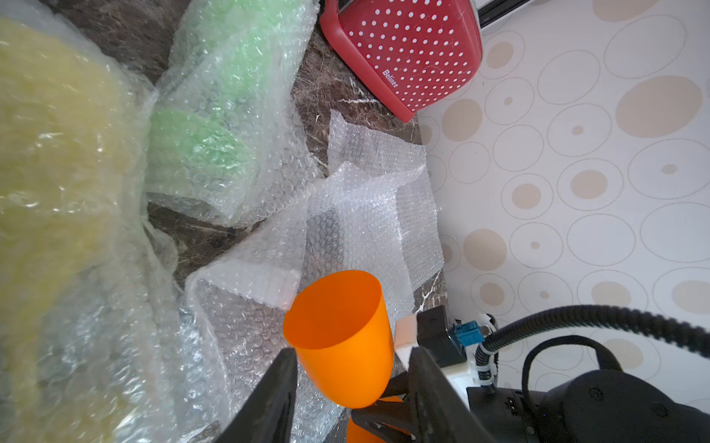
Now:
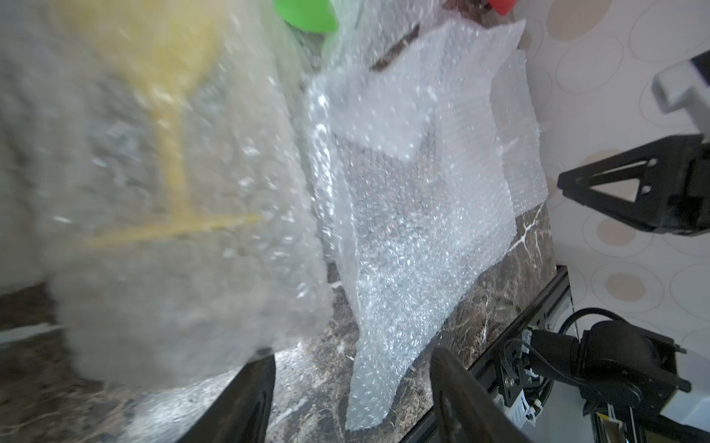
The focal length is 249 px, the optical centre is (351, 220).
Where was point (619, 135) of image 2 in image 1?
[490, 220]
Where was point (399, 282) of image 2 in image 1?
hidden
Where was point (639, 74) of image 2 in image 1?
[500, 177]
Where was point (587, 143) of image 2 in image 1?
[470, 222]
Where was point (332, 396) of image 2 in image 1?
out of view
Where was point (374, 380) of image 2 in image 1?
out of view
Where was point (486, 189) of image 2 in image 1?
[387, 275]
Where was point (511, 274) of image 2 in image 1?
hidden
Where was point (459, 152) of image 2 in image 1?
[362, 248]
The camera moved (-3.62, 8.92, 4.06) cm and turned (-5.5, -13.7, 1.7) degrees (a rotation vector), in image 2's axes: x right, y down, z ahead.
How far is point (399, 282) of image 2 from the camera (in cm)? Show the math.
Match in image 1: hidden, so can't triangulate
Estimated depth: about 24.6 cm
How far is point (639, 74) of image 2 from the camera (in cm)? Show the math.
Match in image 1: (500, 177)
Lens distortion: small, but non-square pixels can throw off triangulation
Estimated depth: about 47.2 cm
